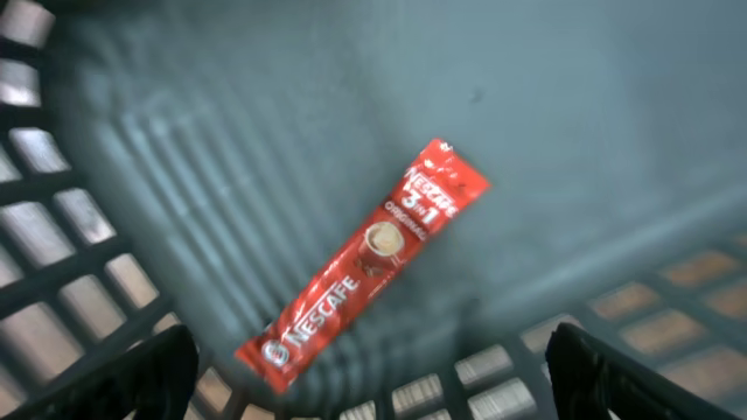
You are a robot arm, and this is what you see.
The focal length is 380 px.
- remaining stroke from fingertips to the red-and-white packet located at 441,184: 98 mm
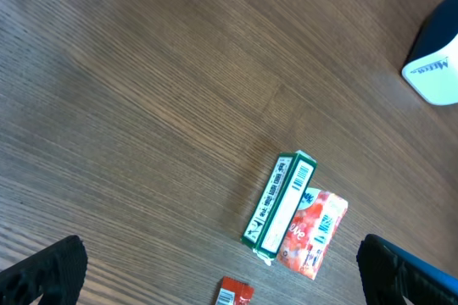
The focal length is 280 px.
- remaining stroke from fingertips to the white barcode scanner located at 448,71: 246 mm
